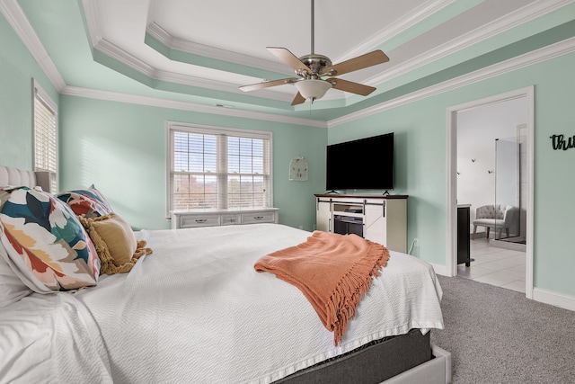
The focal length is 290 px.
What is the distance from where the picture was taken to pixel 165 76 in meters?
3.82

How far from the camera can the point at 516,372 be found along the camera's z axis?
1.78 metres

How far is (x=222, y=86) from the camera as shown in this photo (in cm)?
419

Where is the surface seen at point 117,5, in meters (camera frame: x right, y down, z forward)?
(-1.42, -1.55, 2.40)

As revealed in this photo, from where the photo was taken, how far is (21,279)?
1063 millimetres

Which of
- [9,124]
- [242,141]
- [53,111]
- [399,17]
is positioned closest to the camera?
[9,124]

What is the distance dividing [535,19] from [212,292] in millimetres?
3323

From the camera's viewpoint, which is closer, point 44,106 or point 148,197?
point 44,106

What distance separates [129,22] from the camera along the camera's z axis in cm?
265

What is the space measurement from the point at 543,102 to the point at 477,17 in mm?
1129

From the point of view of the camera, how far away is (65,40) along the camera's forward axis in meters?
2.56

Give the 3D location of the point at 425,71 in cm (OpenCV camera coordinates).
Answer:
(162, -142, 339)

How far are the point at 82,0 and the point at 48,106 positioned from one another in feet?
5.11

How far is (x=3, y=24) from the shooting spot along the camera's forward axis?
2.03 metres

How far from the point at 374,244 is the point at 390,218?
226cm

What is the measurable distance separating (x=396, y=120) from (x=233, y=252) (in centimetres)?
356

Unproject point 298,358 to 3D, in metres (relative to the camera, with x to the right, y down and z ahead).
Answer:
(0.04, 0.66, 1.14)

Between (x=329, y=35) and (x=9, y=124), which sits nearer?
(x=9, y=124)

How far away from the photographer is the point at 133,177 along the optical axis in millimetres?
4133

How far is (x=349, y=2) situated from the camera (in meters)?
2.58

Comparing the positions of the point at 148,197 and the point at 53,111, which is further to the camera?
the point at 148,197

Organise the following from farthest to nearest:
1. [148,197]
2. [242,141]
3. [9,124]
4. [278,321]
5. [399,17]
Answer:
[242,141]
[148,197]
[399,17]
[9,124]
[278,321]

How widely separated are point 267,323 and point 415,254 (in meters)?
3.66
